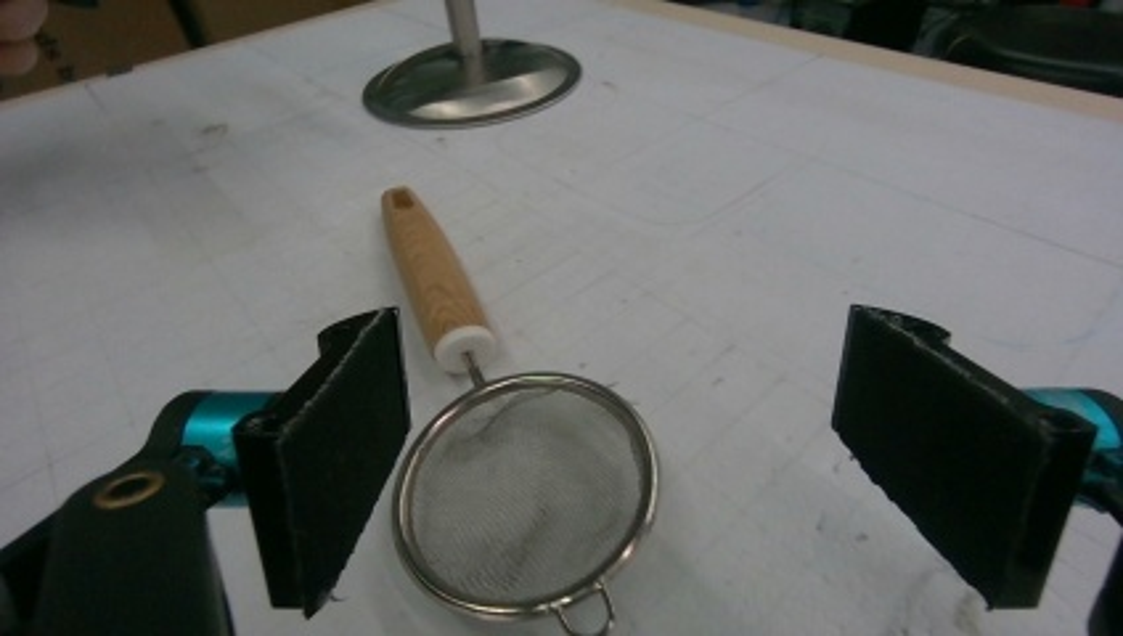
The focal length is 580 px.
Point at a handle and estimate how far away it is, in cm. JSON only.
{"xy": [438, 284], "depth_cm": 20.1}
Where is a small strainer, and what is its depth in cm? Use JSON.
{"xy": [528, 483], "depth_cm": 16.6}
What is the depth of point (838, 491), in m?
0.157
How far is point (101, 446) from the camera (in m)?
0.186
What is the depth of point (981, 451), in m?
0.068
